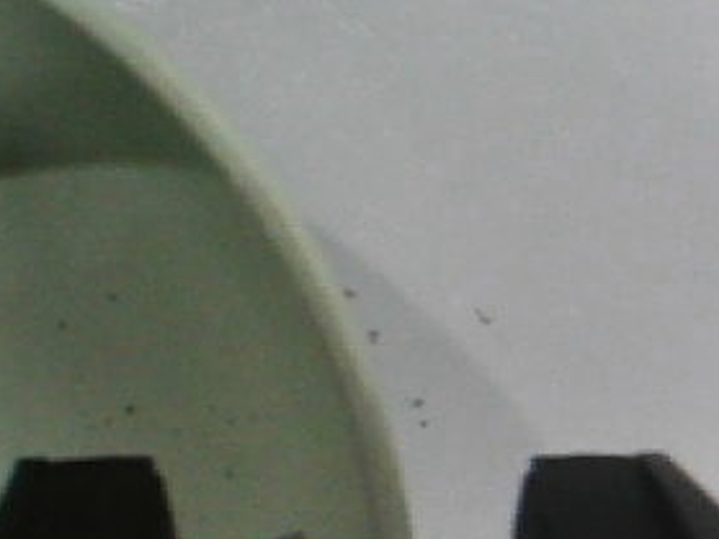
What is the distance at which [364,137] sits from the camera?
0.175 m

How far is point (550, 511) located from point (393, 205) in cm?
7.6

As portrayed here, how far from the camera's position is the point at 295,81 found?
0.576ft

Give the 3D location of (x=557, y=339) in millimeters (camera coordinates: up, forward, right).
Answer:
(-9, 175, 27)

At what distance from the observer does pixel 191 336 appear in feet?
0.543

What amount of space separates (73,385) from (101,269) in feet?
0.053

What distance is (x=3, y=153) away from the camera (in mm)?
166

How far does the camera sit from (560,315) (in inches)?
6.88

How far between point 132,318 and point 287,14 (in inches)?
1.85

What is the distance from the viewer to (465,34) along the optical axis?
17.1 cm

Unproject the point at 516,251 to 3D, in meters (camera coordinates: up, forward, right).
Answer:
(0.003, 0.174, 0.021)

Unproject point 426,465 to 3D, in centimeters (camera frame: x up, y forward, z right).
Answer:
(-2.7, 17.9, 0.9)

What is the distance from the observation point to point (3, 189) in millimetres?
167

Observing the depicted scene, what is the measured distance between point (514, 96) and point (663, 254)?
0.095 ft

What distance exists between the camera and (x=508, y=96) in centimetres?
17.0

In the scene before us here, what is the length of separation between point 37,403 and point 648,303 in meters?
0.083

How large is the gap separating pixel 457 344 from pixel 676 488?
0.075 metres

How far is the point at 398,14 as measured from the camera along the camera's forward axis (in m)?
0.173
